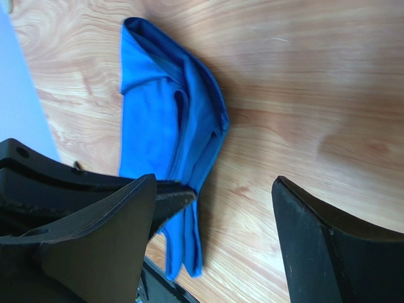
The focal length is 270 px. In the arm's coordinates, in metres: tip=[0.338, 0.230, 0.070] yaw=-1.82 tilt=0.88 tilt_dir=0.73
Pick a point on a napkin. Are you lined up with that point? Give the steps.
Napkin: at (162, 113)
Where the gripper would land if lowered vertically: (271, 150)
Error right in the picture: about -0.108 m
Error up in the picture: about 0.006 m
Picture right, in the arm's axes = (cos(yaw), sin(yaw)) = (cos(-1.82), sin(-1.82)) = (-0.247, -0.969)
Picture up, in the arm's axes = (-sin(yaw), cos(yaw)) = (0.969, -0.247)
Move = error right * picture right + error up * picture up = -0.108 * (-0.247, -0.969) + 0.006 * (0.969, -0.247) = (0.032, 0.103) m
New position = tip + move = (0.338, 0.230) + (0.032, 0.103) = (0.370, 0.333) m
Distance to move = sqrt(0.032^2 + 0.103^2) = 0.108 m
Lined up (within 0.02 m)? 0.108 >= 0.02, so no
